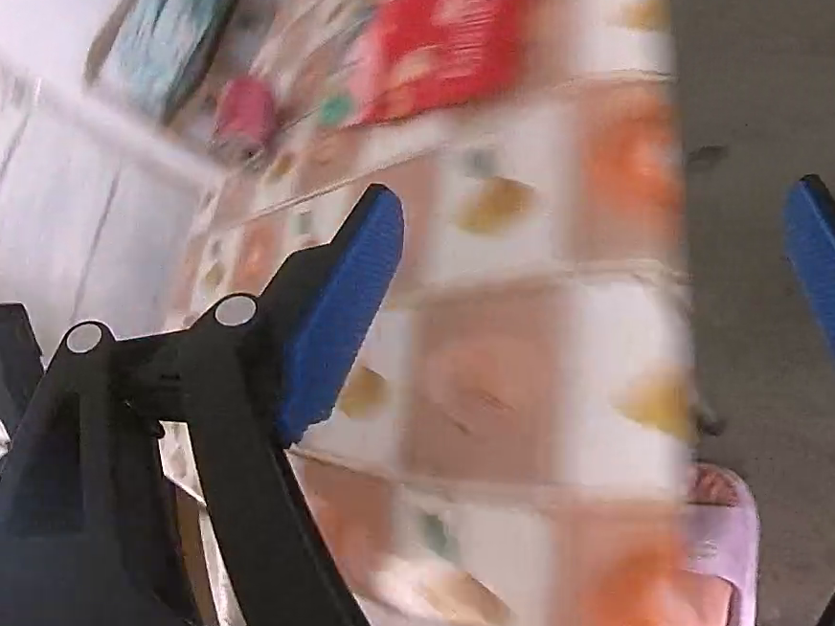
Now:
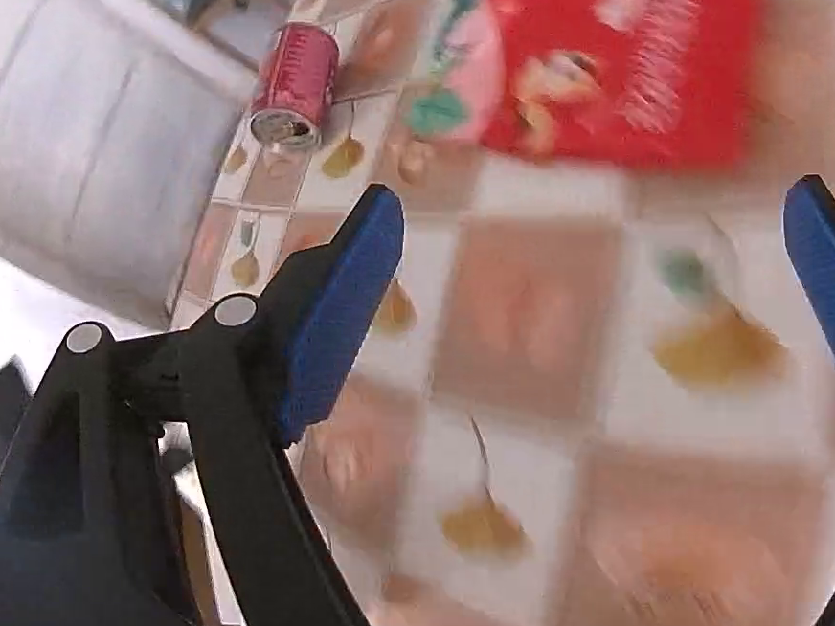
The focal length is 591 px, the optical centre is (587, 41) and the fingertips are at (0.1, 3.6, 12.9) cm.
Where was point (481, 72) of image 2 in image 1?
[366, 76]
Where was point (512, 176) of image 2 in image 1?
[384, 137]
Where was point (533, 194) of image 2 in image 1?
[395, 145]
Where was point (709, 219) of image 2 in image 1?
[493, 124]
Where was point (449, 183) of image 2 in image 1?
[346, 155]
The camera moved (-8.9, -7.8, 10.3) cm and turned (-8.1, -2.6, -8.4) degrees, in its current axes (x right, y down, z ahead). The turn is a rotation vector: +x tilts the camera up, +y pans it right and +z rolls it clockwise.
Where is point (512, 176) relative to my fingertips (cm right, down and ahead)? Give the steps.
Match in image 1: (384, 137)
Lens distortion: small
Without the rotation = (384, 137) rotated by (8.1, 2.6, 8.4) degrees = (410, 24)
Parallax in y = 24 - 176 = -152 px
Pixels from centre = 24 - 41 = -17 px
Depth = (focal length * move down - pixels from centre * move ahead) / parallax = (591 * (-7.8) - (-17) * 10.3) / (-152) = (-4609.8 - (-175.1)) / (-152) = -4434.7 / (-152) = 29.2 cm
Right of the camera ≈ -3.8 cm
Down from the camera ≈ 6.8 cm
Offset = (right, down, depth) - fingertips = (-3.8, 6.8, 29.2) - (0.1, 3.6, 12.9) = (-3.9, 3.2, 16.3) cm
Between the fingers? no
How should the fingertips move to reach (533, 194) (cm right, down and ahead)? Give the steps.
Match in image 1: (395, 145)
Lens distortion: small
Without the rotation = (395, 145) rotated by (8.1, 2.6, 8.4) degrees = (419, 33)
Parallax in y = 33 - 194 = -161 px
Pixels from centre = 33 - 41 = -8 px
Depth = (focal length * move down - pixels from centre * move ahead) / parallax = (591 * (-7.8) - (-8) * 10.3) / (-161) = (-4609.8 - (-82.4)) / (-161) = -4527.4 / (-161) = 28.1 cm
Right of the camera ≈ -2.6 cm
Down from the camera ≈ 7.5 cm
Offset = (right, down, depth) - fingertips = (-2.6, 7.5, 28.1) - (0.1, 3.6, 12.9) = (-2.7, 3.9, 15.2) cm
Between the fingers? no
